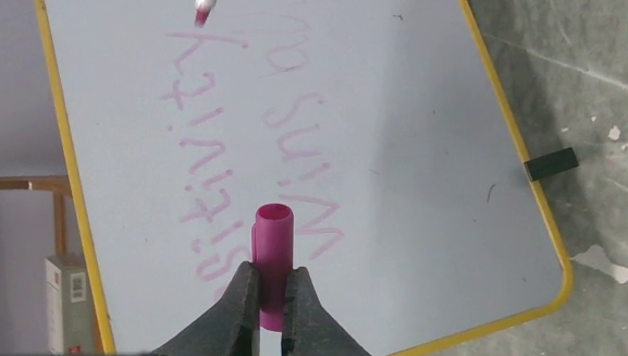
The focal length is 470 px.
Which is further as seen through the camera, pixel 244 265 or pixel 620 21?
pixel 620 21

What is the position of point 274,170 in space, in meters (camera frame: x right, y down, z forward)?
(-0.024, -0.004, 0.288)

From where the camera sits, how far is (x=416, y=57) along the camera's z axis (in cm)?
31.9

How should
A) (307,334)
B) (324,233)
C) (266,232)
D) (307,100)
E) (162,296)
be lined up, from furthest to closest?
(307,100)
(324,233)
(162,296)
(266,232)
(307,334)

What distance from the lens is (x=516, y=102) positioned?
0.337m

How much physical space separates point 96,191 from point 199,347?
22.6 centimetres

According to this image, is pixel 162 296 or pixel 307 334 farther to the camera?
pixel 162 296

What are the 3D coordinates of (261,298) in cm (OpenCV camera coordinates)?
(-1.2, 2.8, 10.5)

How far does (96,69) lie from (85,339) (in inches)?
13.60

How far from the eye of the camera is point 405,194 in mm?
293

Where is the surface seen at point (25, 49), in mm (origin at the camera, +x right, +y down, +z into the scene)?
(-348, -154, 565)

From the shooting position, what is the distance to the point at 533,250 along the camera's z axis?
0.291m

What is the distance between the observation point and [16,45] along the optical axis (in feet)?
1.830

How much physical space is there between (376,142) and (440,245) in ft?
0.247

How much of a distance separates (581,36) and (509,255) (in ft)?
0.481

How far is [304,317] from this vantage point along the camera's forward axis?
9.4 cm

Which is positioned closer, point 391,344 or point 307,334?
point 307,334

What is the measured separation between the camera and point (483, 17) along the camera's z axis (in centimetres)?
35.3

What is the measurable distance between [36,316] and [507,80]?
2.033 ft

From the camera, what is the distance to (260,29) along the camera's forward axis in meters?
0.312

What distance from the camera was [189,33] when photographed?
0.307m

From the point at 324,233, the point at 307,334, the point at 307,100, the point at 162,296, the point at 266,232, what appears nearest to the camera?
the point at 307,334

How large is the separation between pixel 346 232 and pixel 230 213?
7.0 centimetres
